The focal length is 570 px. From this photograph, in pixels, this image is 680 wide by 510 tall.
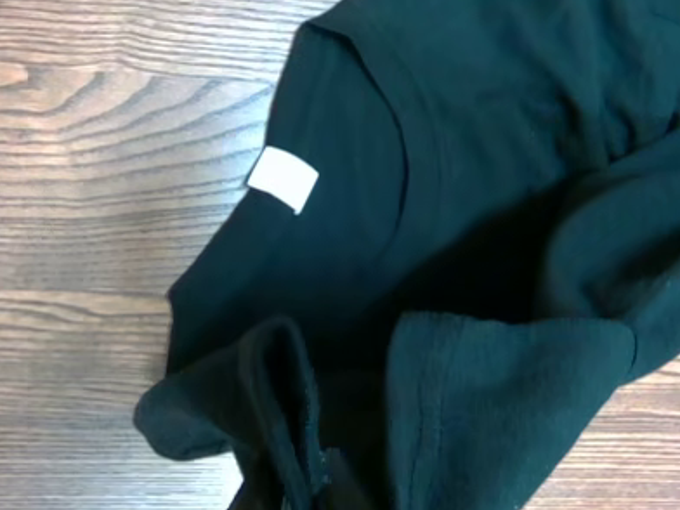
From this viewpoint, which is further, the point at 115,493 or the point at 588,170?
the point at 588,170

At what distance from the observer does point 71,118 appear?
301 mm

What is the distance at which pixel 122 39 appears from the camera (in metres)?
0.304

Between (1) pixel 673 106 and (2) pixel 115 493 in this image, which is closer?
(2) pixel 115 493

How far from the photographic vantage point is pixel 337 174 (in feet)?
1.064

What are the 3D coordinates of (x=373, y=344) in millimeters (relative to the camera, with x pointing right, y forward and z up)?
(19, 331, -52)

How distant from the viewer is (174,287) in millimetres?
315

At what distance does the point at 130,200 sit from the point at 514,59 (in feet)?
0.770

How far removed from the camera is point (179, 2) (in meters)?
0.308

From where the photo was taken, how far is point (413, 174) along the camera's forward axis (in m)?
0.329

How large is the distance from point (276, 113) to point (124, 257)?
0.118m

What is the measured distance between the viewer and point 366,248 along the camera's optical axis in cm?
32.9

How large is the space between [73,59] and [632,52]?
319mm

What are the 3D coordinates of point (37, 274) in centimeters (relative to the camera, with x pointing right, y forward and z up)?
(-16.8, 30.2, -1.1)

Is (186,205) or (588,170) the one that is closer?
(186,205)

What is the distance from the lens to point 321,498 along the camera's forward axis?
71 mm

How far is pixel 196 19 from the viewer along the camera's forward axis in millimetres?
310

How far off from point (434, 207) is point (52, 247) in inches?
8.55

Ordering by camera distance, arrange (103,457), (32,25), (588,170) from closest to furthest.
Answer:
(32,25) < (103,457) < (588,170)

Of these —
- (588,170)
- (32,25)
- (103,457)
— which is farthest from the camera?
(588,170)

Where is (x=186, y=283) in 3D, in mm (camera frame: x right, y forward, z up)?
(-87, 315, -16)

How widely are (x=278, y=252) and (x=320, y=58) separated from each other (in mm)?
112

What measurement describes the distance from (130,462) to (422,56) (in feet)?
0.947
